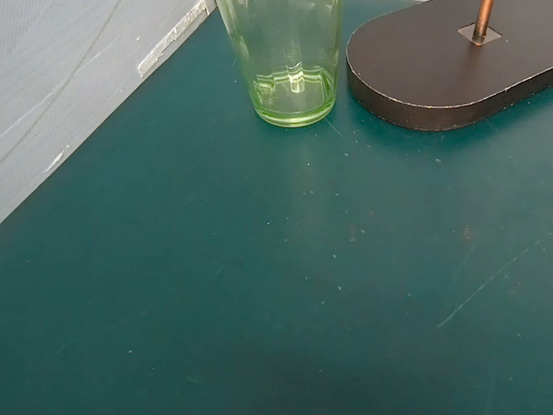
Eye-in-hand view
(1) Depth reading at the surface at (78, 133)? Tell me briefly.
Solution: The surface at (78, 133) sits 0.37 m from the camera.
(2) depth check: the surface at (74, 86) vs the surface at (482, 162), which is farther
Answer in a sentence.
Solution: For the surface at (74, 86) versus the surface at (482, 162), the deeper object is the surface at (74, 86).
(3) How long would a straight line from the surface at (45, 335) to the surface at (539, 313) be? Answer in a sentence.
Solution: The real-world distance between the surface at (45, 335) and the surface at (539, 313) is approximately 0.23 m.
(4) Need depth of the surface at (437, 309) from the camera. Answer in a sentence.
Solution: The surface at (437, 309) has a depth from the camera of 0.17 m.
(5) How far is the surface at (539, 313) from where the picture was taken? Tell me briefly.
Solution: The camera depth at the surface at (539, 313) is 0.16 m.
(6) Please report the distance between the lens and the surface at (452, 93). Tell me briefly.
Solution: The depth of the surface at (452, 93) is 0.25 m.
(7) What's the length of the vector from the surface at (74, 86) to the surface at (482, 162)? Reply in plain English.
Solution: Straight-line distance, the surface at (74, 86) to the surface at (482, 162): 0.32 m.
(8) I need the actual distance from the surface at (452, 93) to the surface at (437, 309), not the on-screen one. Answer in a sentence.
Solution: Going straight from the surface at (452, 93) to the surface at (437, 309) covers 0.14 m.
